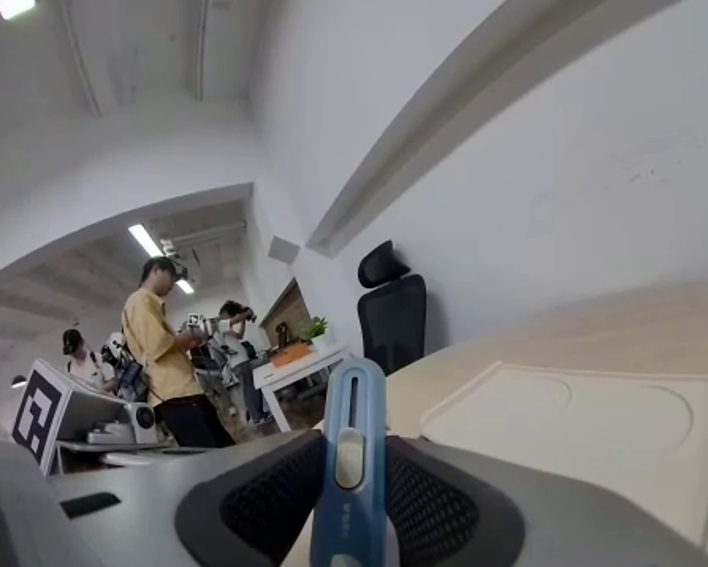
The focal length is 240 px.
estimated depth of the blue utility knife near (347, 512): 74 millimetres
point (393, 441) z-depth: 89 millimetres
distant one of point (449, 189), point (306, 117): point (306, 117)
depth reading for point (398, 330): 1072 millimetres
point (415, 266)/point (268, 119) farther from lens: point (268, 119)
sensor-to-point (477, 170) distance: 691 millimetres
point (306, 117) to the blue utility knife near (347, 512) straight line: 1505 millimetres
